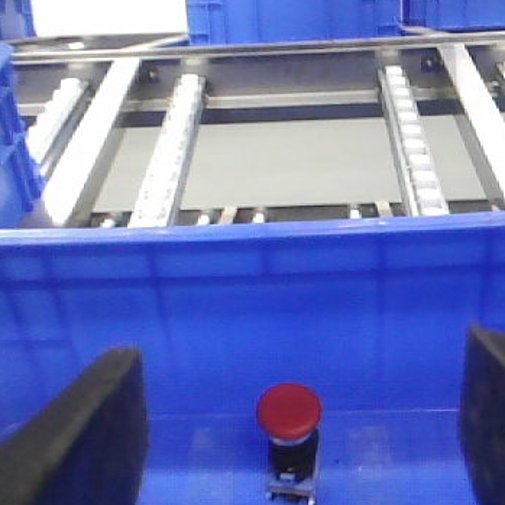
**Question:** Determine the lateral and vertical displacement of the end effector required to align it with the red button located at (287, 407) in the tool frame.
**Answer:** Go 0.005 metres left and 0.193 metres down.

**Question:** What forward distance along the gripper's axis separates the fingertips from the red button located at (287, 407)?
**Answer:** Looks like 0.252 metres.

